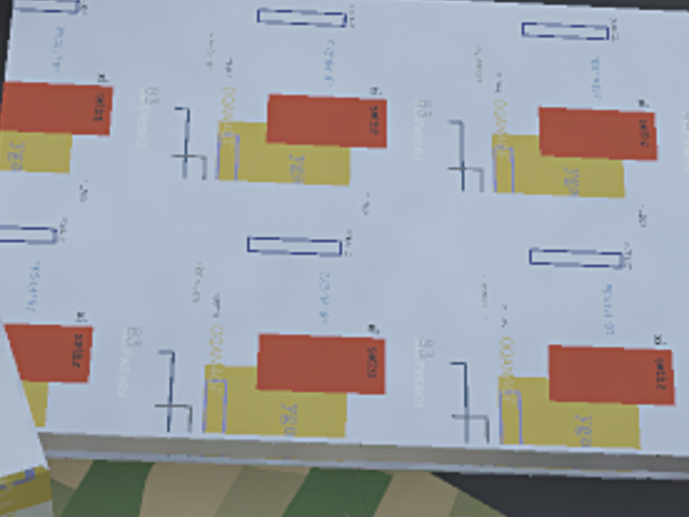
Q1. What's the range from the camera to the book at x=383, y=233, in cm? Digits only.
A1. 55.2

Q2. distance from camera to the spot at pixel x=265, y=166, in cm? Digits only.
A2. 55.9

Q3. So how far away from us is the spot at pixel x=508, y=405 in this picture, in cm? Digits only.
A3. 53.0

